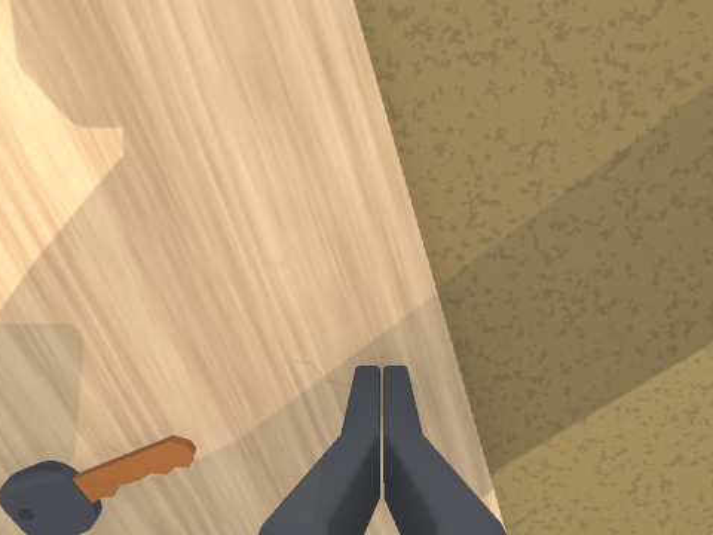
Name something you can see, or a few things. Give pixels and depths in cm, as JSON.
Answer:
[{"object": "key", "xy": [76, 494], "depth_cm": 14.2}]

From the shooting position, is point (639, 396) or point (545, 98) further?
point (639, 396)

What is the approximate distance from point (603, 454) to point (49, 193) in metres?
0.139

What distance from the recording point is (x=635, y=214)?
11.4cm

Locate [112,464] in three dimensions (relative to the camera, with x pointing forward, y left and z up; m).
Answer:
(0.139, 0.059, -0.047)

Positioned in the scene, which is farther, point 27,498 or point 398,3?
point 27,498

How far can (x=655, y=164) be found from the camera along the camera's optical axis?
110 millimetres

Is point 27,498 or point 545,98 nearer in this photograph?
point 545,98

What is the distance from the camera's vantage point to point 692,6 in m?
0.099

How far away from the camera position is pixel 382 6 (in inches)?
4.03

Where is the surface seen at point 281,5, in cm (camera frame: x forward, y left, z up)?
(10.1, 1.3, 4.7)

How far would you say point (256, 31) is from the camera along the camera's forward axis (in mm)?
103

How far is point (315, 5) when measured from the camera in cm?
10.1

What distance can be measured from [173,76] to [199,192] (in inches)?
0.88

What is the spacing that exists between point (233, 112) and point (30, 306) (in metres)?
0.064

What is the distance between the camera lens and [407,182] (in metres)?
0.114

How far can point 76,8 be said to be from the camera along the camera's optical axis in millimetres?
103

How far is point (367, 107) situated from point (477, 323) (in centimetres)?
5.3
